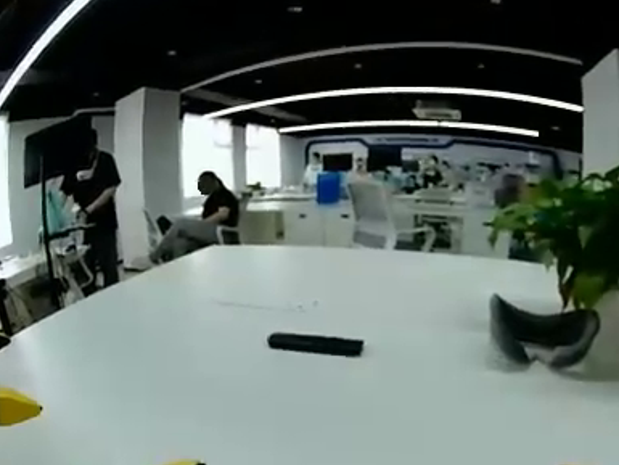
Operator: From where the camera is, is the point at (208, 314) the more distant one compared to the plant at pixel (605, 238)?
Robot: Yes.
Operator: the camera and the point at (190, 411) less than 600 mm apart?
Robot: Yes.
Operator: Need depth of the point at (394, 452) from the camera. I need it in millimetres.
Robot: 263
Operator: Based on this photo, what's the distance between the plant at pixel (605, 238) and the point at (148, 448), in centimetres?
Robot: 61.1
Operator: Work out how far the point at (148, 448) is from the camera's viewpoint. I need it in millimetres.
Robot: 281
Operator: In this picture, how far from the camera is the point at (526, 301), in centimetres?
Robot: 61.7
